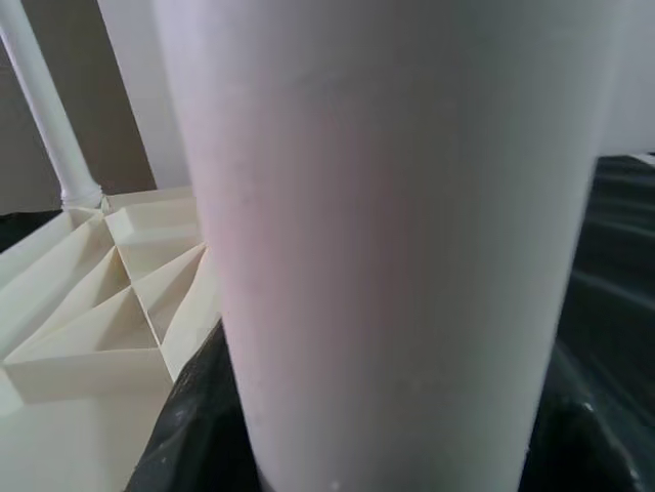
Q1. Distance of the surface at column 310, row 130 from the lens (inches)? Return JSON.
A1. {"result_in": 1.8}

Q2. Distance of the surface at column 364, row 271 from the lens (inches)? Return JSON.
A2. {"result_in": 2.0}

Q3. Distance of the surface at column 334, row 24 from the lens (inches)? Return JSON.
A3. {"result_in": 1.6}

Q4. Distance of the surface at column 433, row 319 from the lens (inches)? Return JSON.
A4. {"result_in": 2.1}

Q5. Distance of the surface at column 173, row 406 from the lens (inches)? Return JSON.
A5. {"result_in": 2.4}

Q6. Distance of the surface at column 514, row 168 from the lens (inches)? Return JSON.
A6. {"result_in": 1.9}

